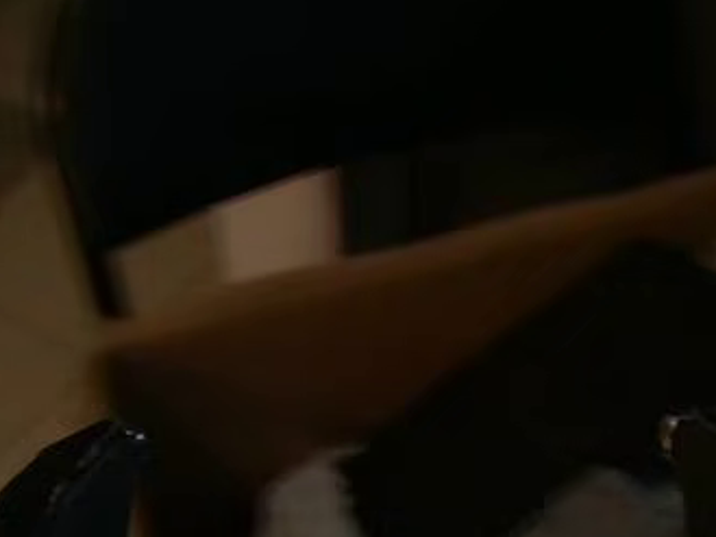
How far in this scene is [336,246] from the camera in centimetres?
84.5

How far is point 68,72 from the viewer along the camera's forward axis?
0.49 m

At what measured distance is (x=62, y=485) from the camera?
0.09m

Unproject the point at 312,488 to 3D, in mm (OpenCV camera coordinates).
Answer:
(-26, 126, 507)

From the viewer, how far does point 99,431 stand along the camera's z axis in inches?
3.96

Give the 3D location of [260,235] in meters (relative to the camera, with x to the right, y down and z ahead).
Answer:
(-0.096, -0.031, 0.882)

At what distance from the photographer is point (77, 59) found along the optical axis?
1.608ft

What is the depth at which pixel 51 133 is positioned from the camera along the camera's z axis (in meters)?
0.50

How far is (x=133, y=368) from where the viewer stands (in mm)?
445

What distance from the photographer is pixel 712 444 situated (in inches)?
3.88

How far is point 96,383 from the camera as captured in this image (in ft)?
1.36
